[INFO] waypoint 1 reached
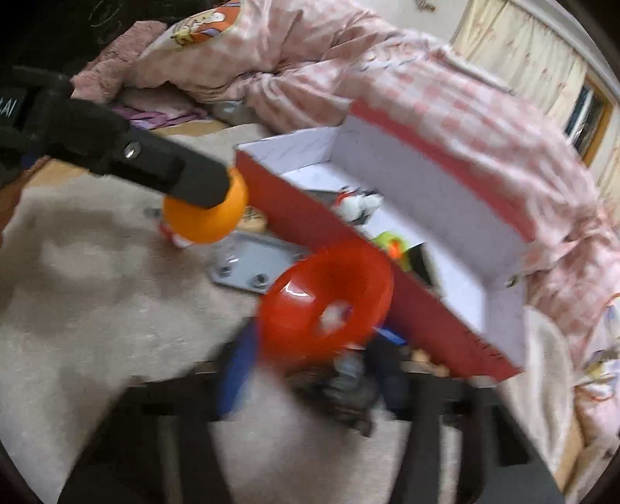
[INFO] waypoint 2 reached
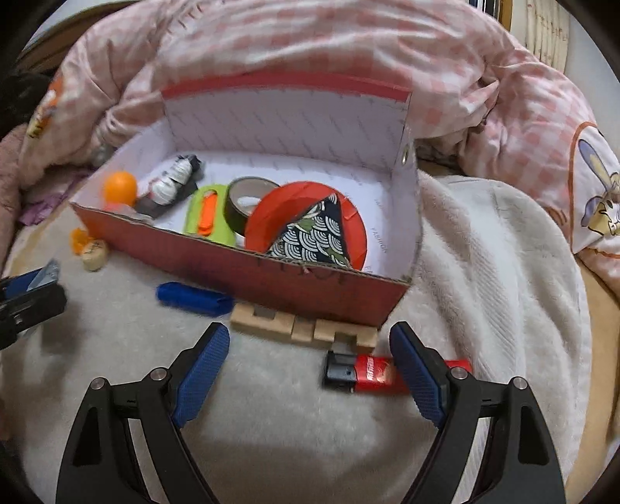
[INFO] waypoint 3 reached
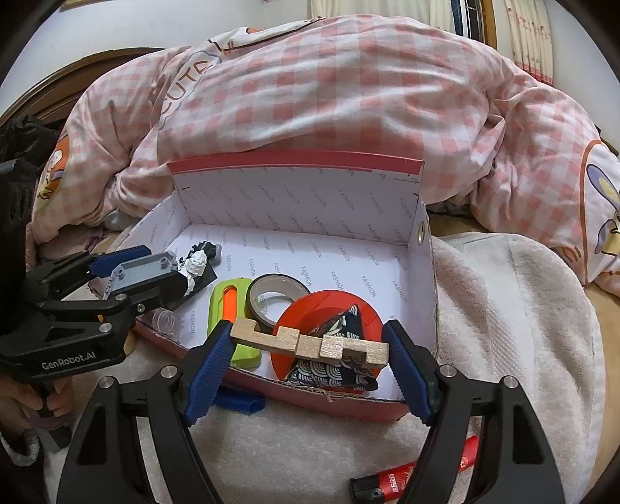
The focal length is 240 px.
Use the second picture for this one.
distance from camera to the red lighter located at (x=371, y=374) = 4.0 inches
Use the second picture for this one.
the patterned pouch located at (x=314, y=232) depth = 4.6 inches
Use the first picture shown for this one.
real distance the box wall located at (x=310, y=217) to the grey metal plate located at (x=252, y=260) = 1.9 inches
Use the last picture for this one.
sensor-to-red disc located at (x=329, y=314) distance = 5.2 inches
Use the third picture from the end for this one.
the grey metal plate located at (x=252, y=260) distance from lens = 6.2 inches
